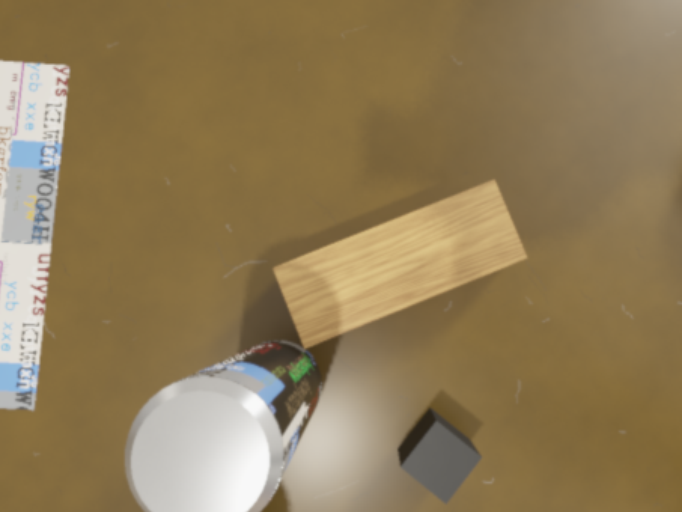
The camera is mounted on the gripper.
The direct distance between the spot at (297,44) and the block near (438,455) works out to 26 centimetres.
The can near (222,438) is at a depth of 16 centimetres.
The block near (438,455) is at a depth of 26 centimetres.
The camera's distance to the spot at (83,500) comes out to 30 centimetres.
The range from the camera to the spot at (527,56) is 30 centimetres.
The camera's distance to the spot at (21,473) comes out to 30 centimetres.
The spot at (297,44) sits 31 centimetres from the camera.
